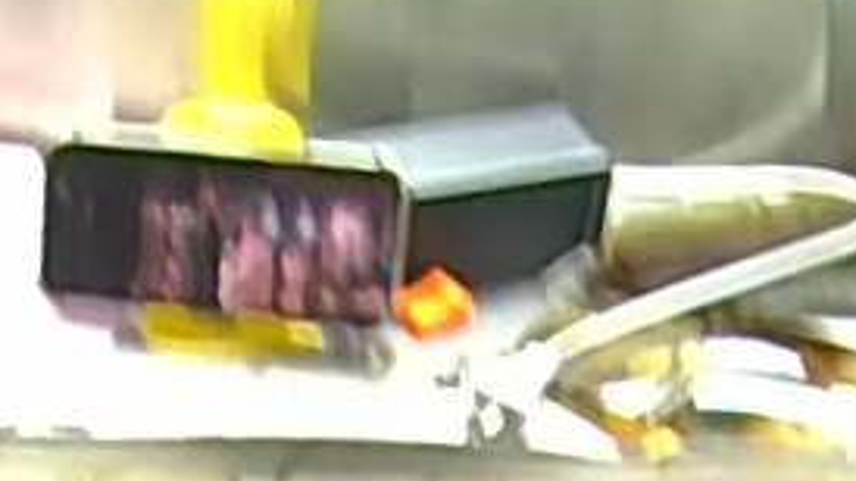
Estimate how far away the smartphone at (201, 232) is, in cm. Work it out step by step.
Edge pixels: (43, 216), (403, 250)
Real size parallel to the image plane ≈ 15.0 cm
Apparent size = √((403 − 43)² + (250 − 216)²) = 362 px
Focal length ≈ 1770 px
Depth = focal length × real size / apparent size = 1770 × 15.0 / 362 = 73.3 cm
